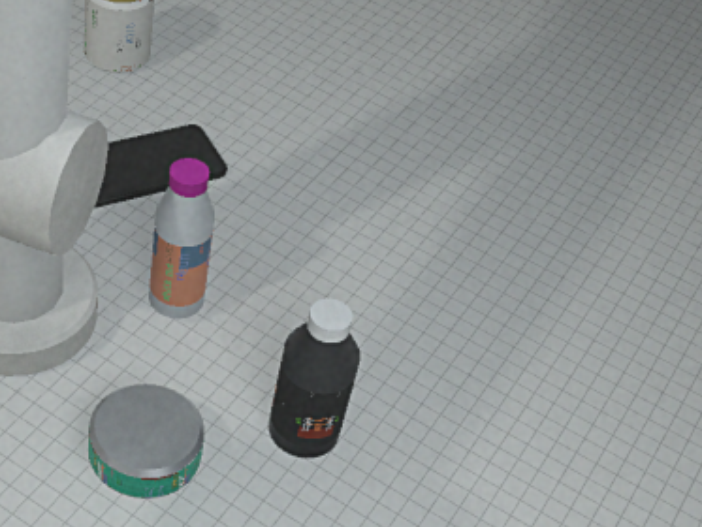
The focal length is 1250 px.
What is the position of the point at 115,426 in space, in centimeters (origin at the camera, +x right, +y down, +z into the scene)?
(-17.1, 11.9, 89.9)

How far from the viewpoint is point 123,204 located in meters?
1.11

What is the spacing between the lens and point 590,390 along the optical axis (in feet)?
3.45

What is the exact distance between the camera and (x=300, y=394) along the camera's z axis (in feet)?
2.96

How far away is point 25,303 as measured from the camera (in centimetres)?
93.9

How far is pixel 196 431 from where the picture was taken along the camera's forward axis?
2.982 ft

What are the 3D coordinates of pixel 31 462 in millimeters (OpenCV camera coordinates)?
(-236, 147, 906)

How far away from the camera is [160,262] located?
0.99 metres

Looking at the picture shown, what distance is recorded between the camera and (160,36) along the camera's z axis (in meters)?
1.29

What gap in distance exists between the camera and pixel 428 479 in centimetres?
96.0

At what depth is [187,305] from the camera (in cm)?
101.9
